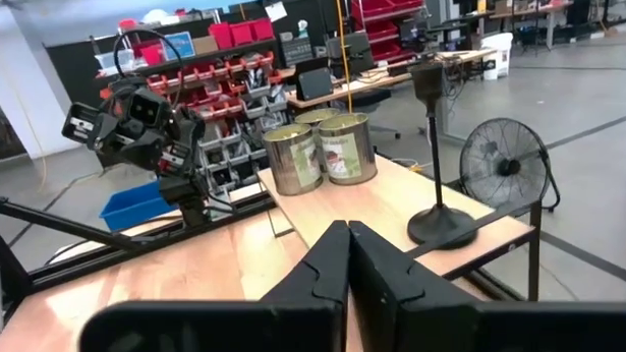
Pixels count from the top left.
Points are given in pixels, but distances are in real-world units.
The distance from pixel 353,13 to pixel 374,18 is 0.35 meters.
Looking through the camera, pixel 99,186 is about 4.10 meters away.
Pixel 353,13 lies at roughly 5.22 meters from the camera.
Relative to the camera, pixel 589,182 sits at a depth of 2.09 meters.
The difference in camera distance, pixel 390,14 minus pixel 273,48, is 2.73 meters.
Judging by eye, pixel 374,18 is 5.11 meters from the camera.
